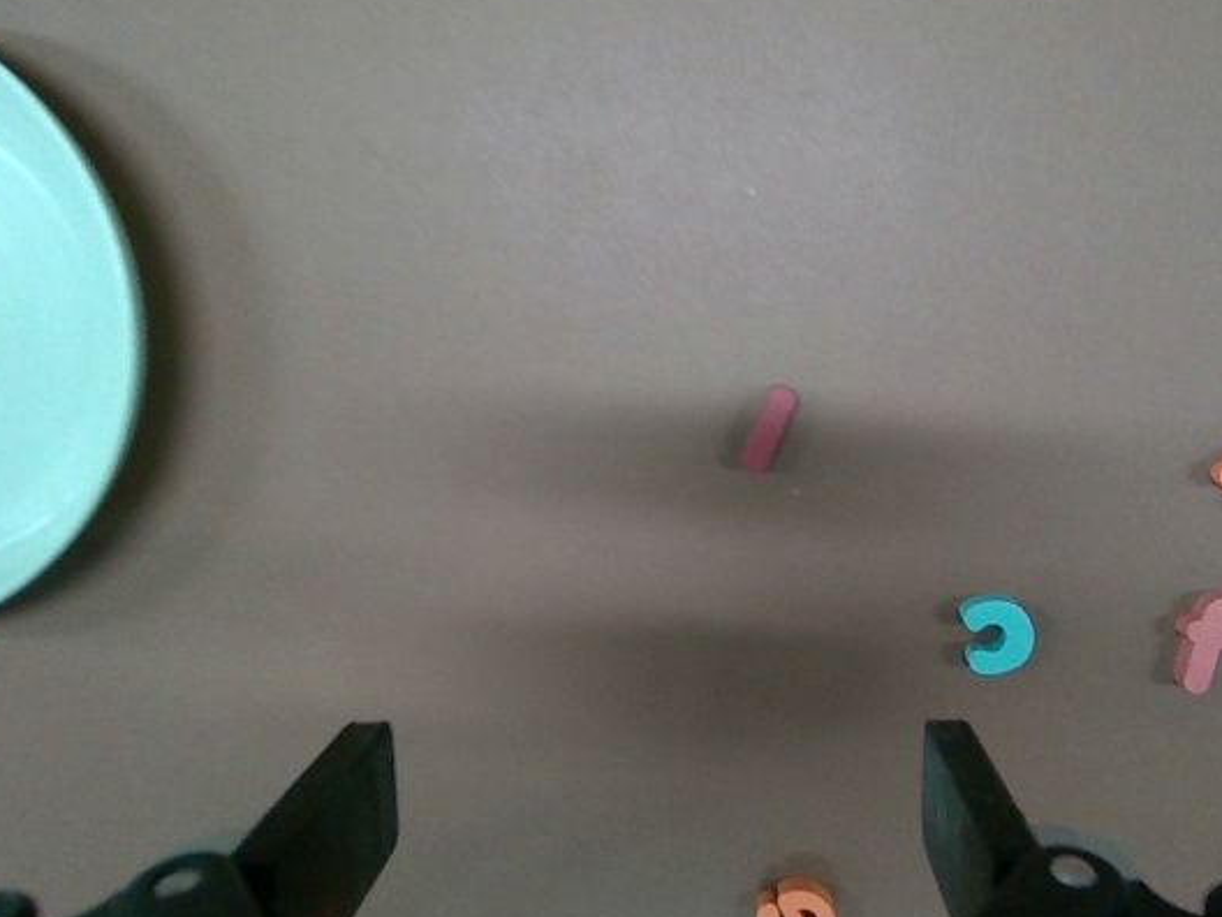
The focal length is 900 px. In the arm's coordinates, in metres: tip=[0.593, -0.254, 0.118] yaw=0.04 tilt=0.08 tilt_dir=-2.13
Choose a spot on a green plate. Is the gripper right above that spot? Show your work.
Green plate: at (54, 288)
Spot straight below the gripper: (702, 535)
Gap right in the image: about -0.203 m
Gap up in the image: about 0.083 m
Image right, in the arm's axes = (cos(yaw), sin(yaw)) = (cos(0.04), sin(0.04)) = (0.999, 0.040)
Image up, in the arm's axes = (-sin(yaw), cos(yaw)) = (-0.040, 0.999)
Move = gap right * image right + gap up * image up = -0.203 * (0.999, 0.040) + 0.083 * (-0.040, 0.999) = (-0.206, 0.075) m
Goal = tip + move = (0.593, -0.254) + (-0.206, 0.075) = (0.387, -0.179) m
Length of the move = sqrt((-0.206)^2 + 0.075^2) = 0.219 m
Lined up (within 0.02 m)? 0.219 >= 0.02, so no
